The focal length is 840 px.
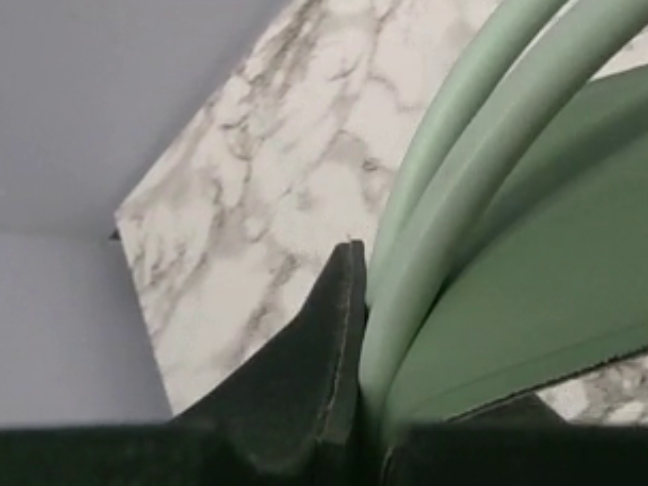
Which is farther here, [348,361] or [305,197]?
[305,197]

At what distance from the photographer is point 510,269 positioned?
0.089 m

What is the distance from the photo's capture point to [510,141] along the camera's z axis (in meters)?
0.085

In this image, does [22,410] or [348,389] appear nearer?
[348,389]

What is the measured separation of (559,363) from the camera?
7.7cm

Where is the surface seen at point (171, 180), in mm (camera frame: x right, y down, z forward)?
(-119, -51, 683)

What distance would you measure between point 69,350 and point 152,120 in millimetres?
186

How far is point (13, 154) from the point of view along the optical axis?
650mm

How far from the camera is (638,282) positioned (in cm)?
7.8

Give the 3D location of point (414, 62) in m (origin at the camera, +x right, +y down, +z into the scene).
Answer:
(0.056, -0.111, 0.508)

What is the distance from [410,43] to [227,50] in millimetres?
178

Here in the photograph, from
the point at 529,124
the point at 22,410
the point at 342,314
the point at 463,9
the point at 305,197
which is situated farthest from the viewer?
the point at 22,410

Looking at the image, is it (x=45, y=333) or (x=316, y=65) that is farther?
(x=45, y=333)

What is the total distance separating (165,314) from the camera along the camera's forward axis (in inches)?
26.32

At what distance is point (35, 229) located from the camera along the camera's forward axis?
723mm

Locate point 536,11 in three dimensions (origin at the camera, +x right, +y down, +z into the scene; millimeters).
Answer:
(26, -28, 98)

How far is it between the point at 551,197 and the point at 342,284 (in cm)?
4.1

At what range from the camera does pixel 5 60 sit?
0.577 m

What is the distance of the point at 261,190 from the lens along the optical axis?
1.973ft

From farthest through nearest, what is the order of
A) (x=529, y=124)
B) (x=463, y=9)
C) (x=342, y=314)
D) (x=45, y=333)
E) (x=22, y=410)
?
(x=45, y=333), (x=22, y=410), (x=463, y=9), (x=342, y=314), (x=529, y=124)

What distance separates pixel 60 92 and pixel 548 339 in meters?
0.588
